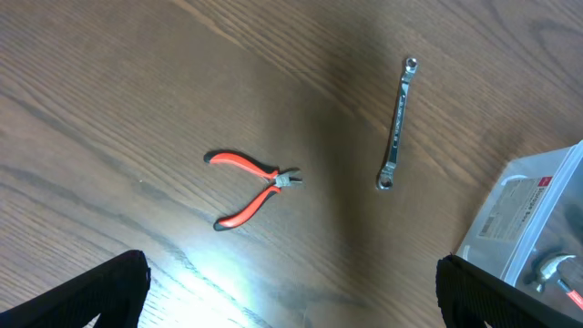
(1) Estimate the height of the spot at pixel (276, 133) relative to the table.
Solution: 0mm
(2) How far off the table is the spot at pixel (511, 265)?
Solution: 95mm
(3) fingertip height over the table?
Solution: 241mm
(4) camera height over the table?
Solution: 339mm
